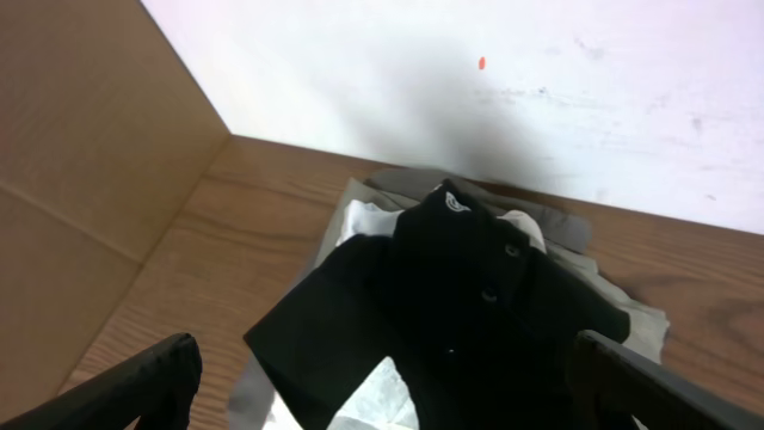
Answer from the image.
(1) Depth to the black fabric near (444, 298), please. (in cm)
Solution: It's 25.0 centimeters away.
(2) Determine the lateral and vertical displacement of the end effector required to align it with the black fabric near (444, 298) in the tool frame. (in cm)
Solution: The gripper should go 3.9 centimeters to the right and 8.5 centimeters down.
